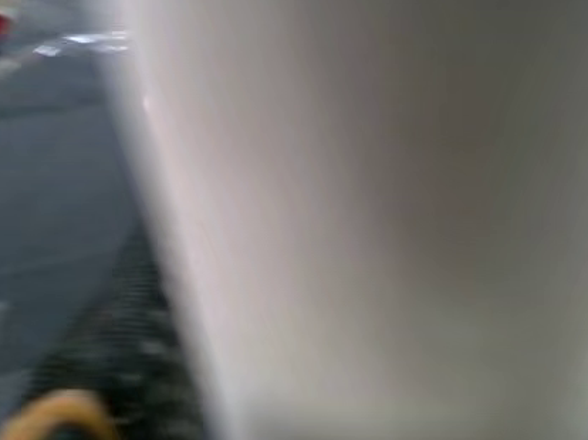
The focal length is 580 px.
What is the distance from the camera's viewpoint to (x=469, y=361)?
2.44 inches

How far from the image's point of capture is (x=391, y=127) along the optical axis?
1.95 inches

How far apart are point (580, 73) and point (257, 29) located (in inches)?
1.07

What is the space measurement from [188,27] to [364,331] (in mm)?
35

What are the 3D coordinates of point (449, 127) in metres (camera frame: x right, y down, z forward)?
(0.013, -0.008, 0.049)

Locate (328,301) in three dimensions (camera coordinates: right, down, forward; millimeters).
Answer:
(4, 8, 61)

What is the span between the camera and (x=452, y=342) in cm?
6.1

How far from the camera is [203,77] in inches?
2.07

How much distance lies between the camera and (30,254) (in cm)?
33.2

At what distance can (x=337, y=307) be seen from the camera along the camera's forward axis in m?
0.061

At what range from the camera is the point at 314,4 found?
4.6cm

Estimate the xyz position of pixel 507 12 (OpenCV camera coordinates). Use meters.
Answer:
(0.017, -0.016, 0.044)

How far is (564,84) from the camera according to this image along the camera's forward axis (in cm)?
4.7

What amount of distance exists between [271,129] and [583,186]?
2.9 cm

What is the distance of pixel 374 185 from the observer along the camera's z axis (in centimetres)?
5.2

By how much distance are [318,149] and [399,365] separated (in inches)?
1.04

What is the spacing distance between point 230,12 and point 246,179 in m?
0.016
